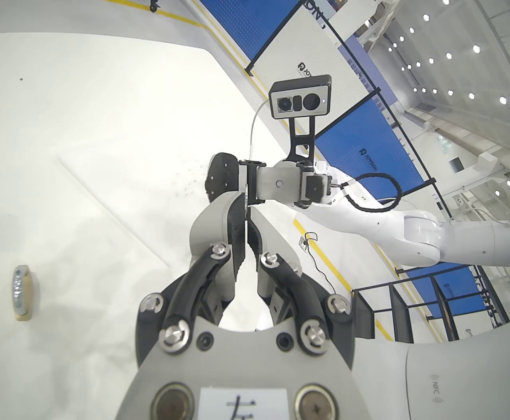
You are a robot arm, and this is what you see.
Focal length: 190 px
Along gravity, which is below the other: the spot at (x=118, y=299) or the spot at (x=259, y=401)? It's the spot at (x=118, y=299).
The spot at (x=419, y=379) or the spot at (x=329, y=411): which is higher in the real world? The spot at (x=329, y=411) is higher.
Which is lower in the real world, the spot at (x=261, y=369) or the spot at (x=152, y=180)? It's the spot at (x=152, y=180).
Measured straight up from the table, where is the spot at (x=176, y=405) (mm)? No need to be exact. Its height is 206 millimeters.
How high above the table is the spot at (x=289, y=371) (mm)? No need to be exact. Its height is 226 millimeters.
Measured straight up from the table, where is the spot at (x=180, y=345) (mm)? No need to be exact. It's 206 millimeters up.
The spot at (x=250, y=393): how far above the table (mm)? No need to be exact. Its height is 220 millimeters.
